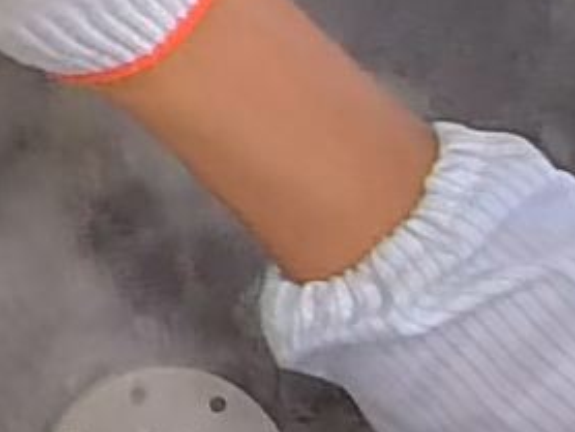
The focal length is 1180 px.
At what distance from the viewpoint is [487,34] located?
700 mm

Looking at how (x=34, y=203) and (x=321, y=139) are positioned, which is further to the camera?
(x=34, y=203)

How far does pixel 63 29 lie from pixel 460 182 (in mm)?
122

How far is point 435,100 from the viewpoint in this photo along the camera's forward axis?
2.270 ft

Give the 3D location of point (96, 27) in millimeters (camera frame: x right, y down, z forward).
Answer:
(-49, -49, 304)

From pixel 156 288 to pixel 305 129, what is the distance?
1.144 feet

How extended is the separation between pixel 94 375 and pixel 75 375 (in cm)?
1.1

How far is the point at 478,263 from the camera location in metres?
0.336

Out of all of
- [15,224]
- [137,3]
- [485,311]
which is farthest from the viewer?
[15,224]

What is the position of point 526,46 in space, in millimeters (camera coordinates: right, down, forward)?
(139, -98, 705)

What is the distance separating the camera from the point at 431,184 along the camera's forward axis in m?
0.349

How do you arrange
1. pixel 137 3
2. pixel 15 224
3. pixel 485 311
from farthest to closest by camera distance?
pixel 15 224 → pixel 485 311 → pixel 137 3

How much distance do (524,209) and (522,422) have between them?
6.4 cm

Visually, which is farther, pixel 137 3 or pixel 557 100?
pixel 557 100

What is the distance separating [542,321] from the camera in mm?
346

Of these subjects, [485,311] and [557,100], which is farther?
[557,100]

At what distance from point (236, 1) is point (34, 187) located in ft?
1.140

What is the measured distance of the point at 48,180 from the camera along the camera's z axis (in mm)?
655

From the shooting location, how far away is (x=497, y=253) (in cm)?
33.7

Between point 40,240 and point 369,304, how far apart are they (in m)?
0.353

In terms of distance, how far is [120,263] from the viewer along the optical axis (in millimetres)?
662

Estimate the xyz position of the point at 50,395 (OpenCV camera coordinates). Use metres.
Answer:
(-0.134, 0.102, 0.655)

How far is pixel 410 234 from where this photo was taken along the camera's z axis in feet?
1.118
